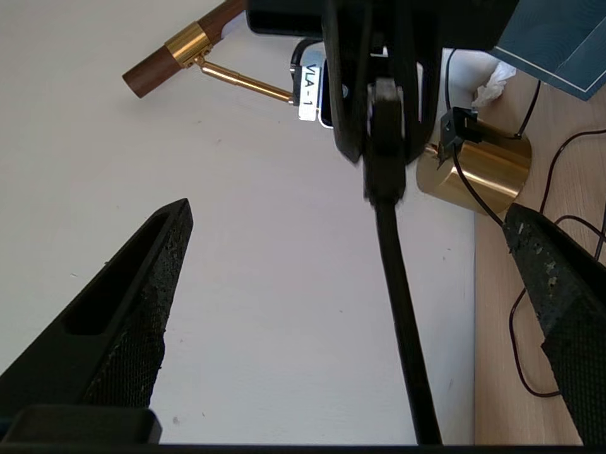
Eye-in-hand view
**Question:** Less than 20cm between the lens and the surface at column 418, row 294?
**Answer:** No.

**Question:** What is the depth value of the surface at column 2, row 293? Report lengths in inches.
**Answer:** About 16.6in.

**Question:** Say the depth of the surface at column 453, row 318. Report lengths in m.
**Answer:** About 0.530m.

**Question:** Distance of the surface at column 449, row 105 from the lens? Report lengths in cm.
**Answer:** About 68.9cm.

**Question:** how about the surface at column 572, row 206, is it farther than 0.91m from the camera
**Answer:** No.

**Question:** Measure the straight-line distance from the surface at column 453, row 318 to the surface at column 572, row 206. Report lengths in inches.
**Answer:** About 7.7in.

